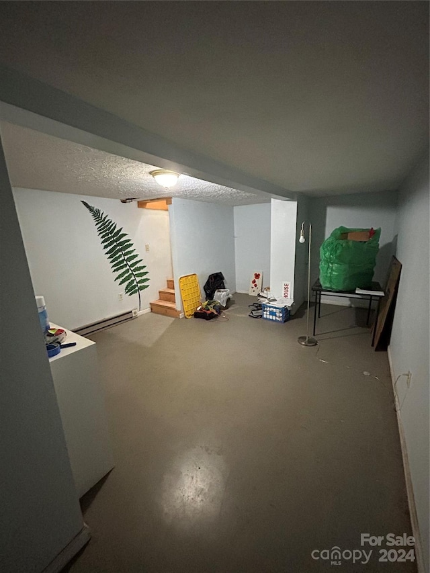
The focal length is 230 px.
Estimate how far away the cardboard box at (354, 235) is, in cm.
299.6
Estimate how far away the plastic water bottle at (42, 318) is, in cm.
142.0
